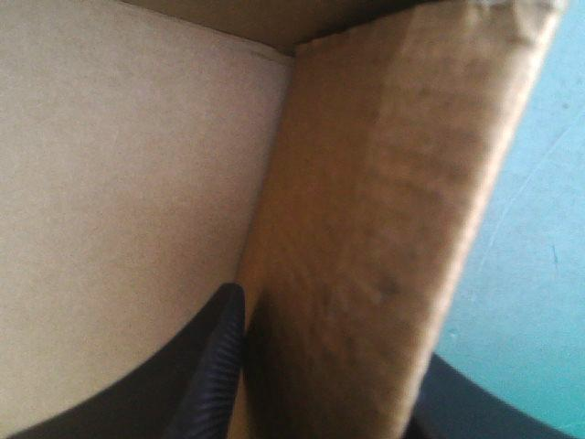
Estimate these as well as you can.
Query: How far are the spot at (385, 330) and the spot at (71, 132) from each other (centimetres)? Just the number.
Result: 12.4
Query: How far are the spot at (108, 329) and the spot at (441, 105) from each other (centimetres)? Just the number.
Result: 14.3
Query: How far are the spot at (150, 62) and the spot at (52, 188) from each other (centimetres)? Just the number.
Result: 5.3
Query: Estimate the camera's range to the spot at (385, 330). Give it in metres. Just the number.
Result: 0.065
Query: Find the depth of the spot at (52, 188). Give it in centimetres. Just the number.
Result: 15.0
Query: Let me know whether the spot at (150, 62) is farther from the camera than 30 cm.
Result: no
